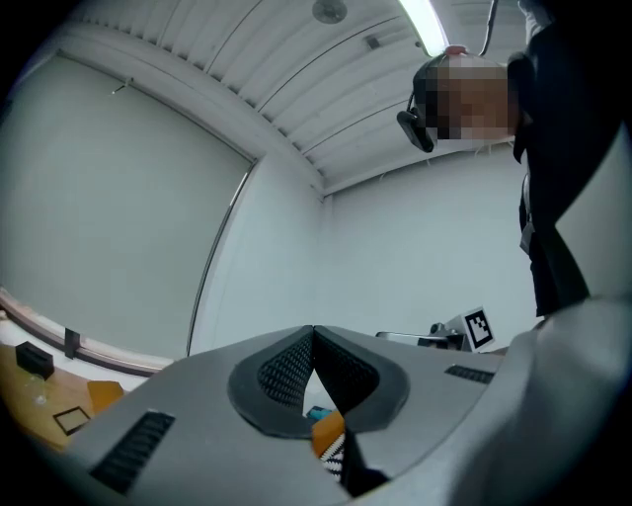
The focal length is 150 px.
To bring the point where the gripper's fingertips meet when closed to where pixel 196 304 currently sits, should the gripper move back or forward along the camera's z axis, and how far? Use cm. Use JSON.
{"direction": "forward", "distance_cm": 78.4}

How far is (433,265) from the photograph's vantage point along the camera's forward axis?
3.351ft

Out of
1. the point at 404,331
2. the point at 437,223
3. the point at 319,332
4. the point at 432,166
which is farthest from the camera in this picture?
the point at 432,166

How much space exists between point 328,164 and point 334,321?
6.059 ft

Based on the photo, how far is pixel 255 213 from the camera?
119.7cm

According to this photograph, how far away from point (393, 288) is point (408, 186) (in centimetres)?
110.6

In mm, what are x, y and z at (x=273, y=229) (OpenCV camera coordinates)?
(-382, -211, 1324)

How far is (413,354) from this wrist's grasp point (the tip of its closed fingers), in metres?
0.067

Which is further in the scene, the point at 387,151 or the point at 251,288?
the point at 387,151

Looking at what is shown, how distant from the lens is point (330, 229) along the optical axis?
5.914 ft

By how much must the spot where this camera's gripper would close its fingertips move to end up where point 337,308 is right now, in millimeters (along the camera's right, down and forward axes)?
(208, 491, 1273)

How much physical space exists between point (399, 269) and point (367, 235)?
1.566ft

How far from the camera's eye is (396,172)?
1.532 metres

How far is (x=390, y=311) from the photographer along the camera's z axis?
43.20 inches

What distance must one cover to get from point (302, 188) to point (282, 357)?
1.859 m

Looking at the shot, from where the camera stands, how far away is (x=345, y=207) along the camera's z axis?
1.804 m

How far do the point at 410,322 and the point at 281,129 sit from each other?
225.4 centimetres

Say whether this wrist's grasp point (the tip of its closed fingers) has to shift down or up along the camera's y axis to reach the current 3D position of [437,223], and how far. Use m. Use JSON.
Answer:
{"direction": "up", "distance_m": 0.311}

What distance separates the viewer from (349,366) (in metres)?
0.068

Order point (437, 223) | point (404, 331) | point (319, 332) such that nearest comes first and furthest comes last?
point (319, 332) < point (404, 331) < point (437, 223)

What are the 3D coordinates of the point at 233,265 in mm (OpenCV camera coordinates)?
(-592, 92, 1005)

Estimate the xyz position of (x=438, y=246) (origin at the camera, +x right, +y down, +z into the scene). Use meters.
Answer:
(1.036, -0.052, 1.035)

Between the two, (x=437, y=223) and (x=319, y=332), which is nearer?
(x=319, y=332)

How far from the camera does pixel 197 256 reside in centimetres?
96.0

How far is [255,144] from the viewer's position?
1290 millimetres

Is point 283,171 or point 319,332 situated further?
point 283,171

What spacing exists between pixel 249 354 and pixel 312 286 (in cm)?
158.9
